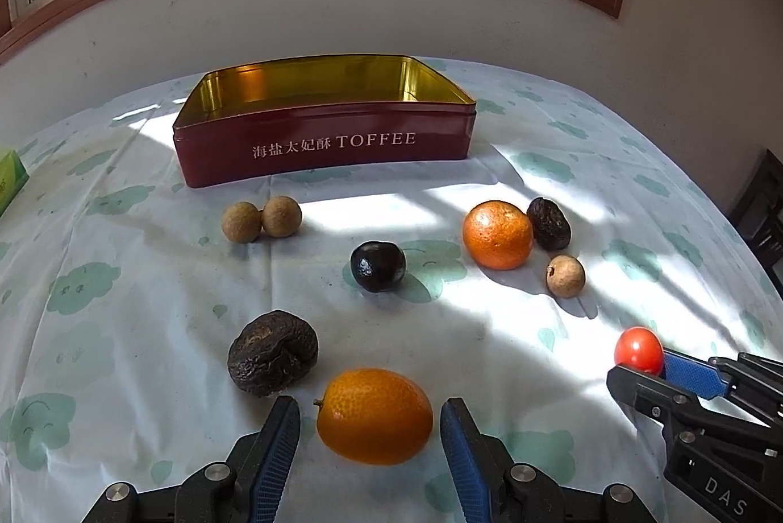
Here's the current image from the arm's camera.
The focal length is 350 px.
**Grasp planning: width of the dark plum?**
2.7 centimeters.

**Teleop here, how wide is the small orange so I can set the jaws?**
4.0 centimeters.

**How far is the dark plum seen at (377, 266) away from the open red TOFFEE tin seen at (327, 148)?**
12.3 centimeters.

